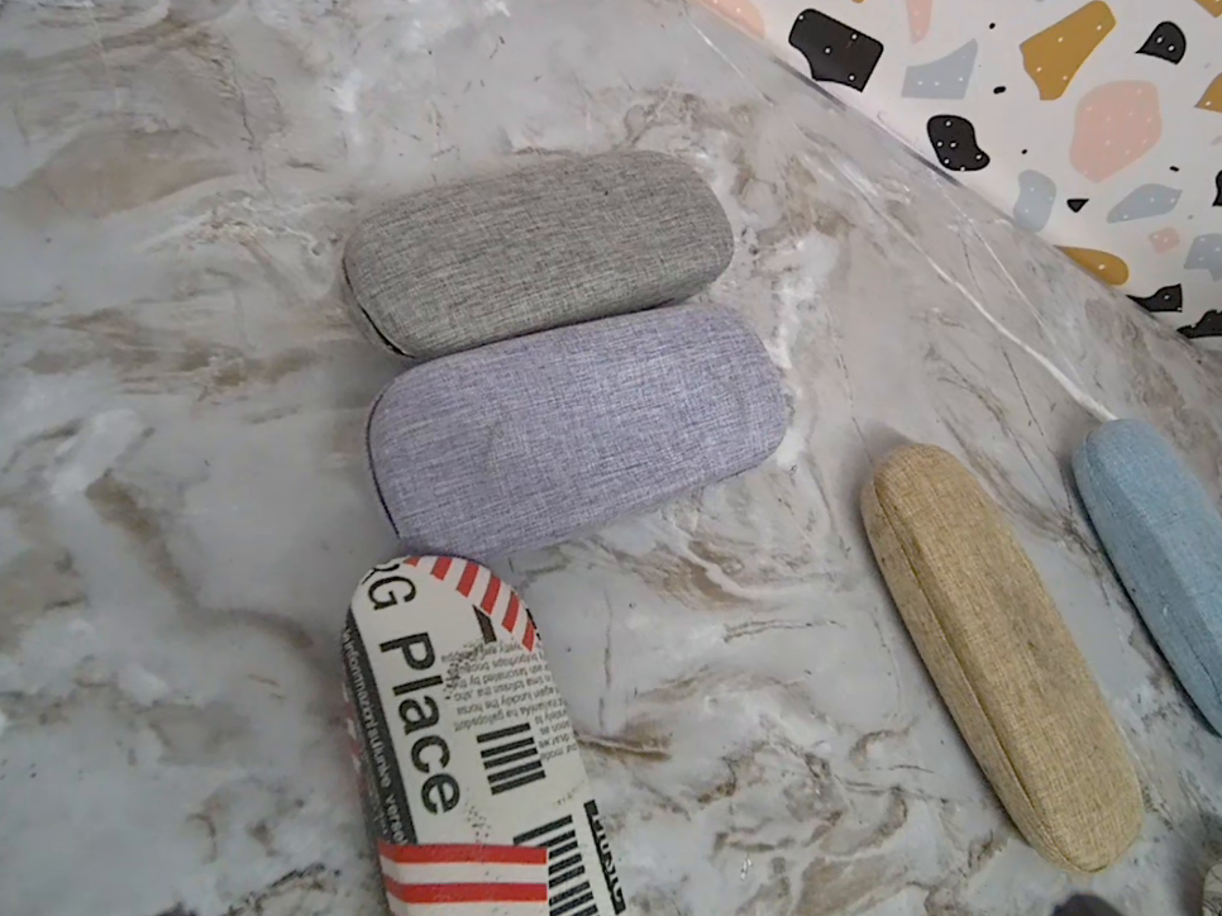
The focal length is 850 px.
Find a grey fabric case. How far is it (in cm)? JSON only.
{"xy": [548, 243], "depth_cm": 28.9}
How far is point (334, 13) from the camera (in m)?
0.338
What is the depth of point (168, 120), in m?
0.283
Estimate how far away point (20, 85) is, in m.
0.264
